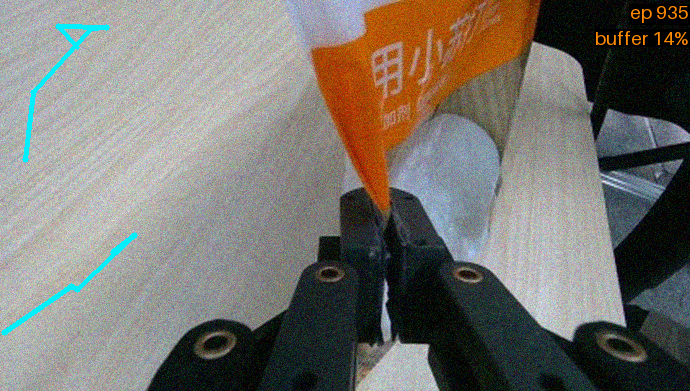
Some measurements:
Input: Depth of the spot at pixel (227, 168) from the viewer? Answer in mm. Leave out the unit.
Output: 206
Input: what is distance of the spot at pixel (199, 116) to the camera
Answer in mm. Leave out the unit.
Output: 228
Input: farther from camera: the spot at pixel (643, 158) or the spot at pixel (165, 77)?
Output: spot at pixel (643, 158)
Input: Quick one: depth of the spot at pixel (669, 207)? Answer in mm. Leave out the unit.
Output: 350
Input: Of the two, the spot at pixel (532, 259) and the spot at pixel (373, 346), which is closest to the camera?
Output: spot at pixel (373, 346)
